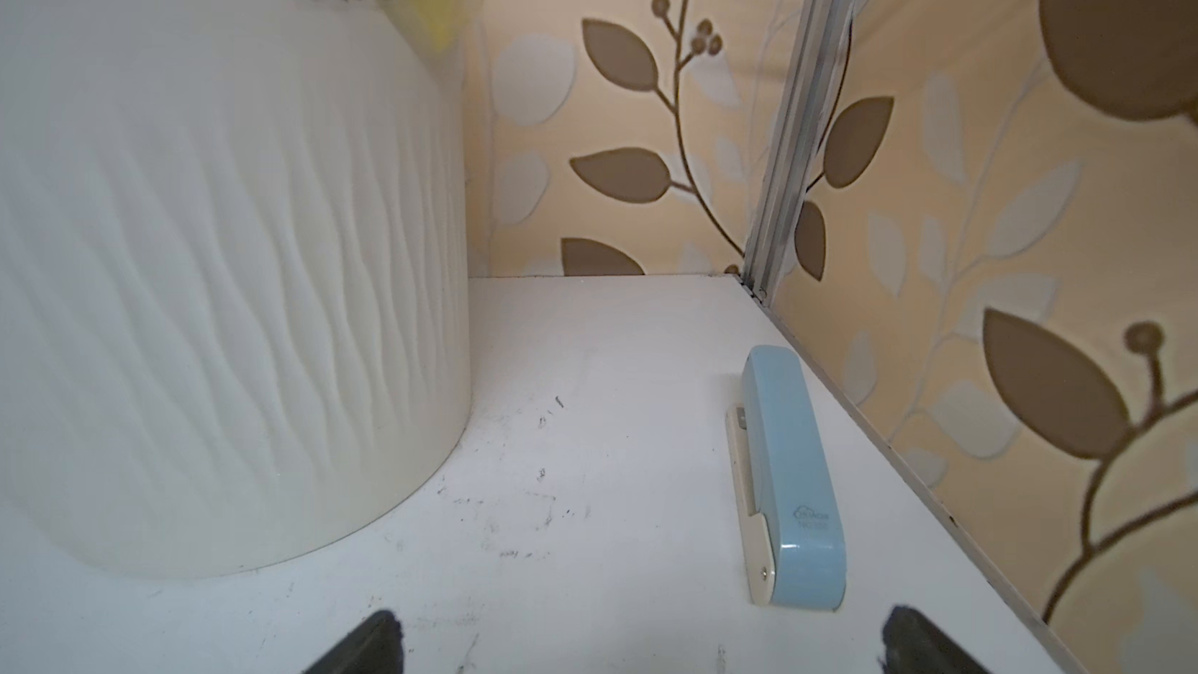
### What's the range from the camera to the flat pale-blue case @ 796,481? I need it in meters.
Roughly 0.248 m from the viewpoint.

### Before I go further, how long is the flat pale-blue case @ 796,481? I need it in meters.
Probably 0.148 m.

